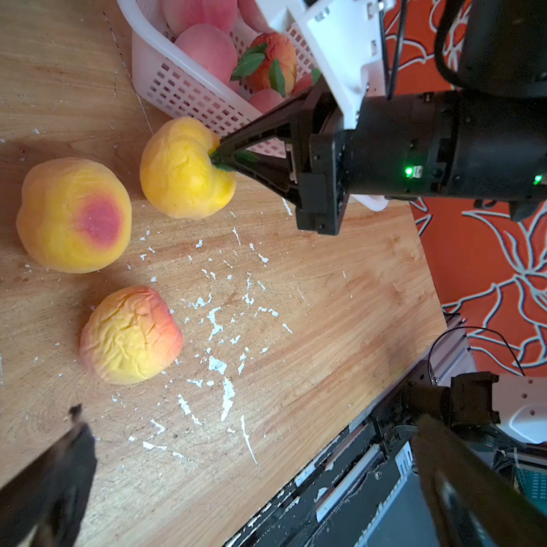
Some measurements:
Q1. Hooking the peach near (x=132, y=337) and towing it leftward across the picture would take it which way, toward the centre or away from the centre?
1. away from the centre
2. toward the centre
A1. 1

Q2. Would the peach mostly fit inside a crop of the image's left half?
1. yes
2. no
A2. 1

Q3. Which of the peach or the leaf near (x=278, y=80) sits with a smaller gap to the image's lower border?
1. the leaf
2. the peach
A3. 2

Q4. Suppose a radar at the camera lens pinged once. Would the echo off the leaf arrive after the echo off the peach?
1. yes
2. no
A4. 1

